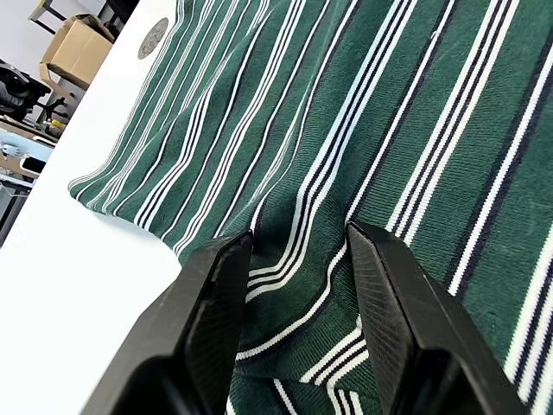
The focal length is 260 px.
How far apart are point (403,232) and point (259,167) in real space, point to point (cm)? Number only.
7.8
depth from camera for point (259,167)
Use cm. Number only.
13.6
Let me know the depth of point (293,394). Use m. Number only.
0.086
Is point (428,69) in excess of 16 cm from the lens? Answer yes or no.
no
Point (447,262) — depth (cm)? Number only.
8.1
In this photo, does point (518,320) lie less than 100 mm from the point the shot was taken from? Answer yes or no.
yes
